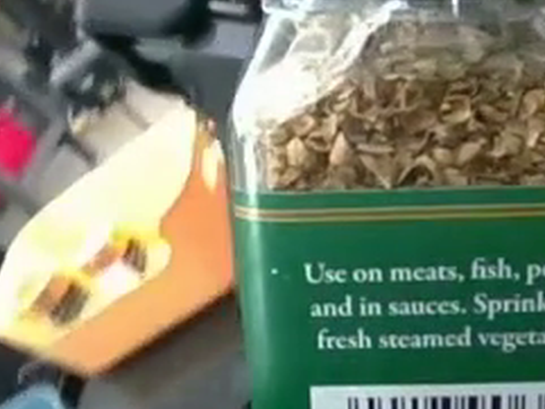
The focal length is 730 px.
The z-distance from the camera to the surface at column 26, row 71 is 4.057 m.
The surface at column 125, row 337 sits 0.763 m from the camera.
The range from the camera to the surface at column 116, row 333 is 0.756 m.
